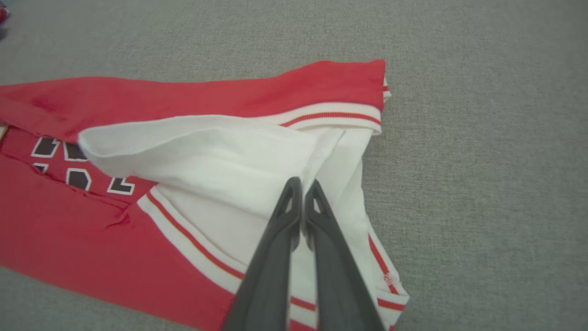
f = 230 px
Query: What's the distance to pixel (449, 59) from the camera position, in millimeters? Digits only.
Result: 186
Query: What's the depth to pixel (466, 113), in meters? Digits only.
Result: 0.16
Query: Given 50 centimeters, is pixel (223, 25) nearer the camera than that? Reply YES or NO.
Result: YES.
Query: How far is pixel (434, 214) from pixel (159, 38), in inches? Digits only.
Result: 11
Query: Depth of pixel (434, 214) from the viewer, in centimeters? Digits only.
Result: 14
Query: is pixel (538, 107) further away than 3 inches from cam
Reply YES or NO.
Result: YES.
